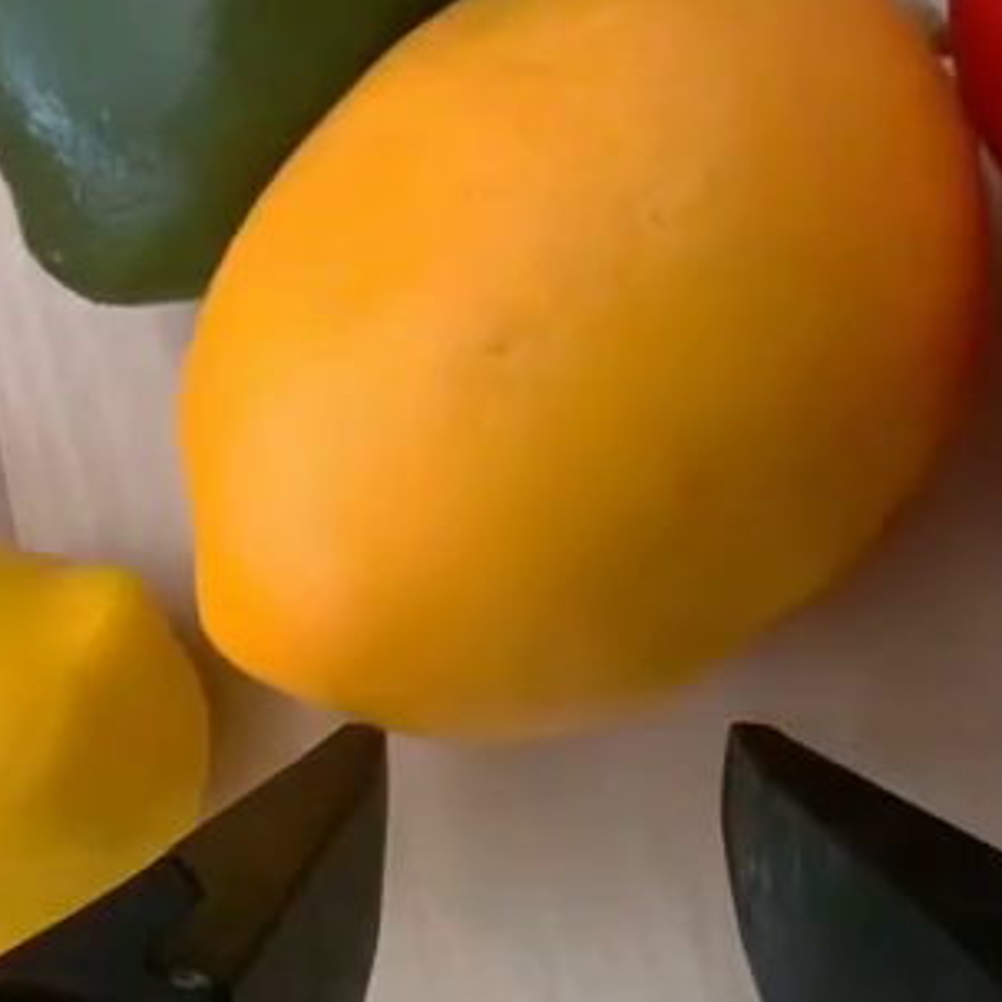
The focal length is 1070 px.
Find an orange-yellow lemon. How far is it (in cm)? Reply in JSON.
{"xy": [593, 338], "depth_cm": 7.2}
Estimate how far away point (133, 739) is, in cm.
11.3
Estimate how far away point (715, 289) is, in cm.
7.2
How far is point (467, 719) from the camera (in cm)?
8.8
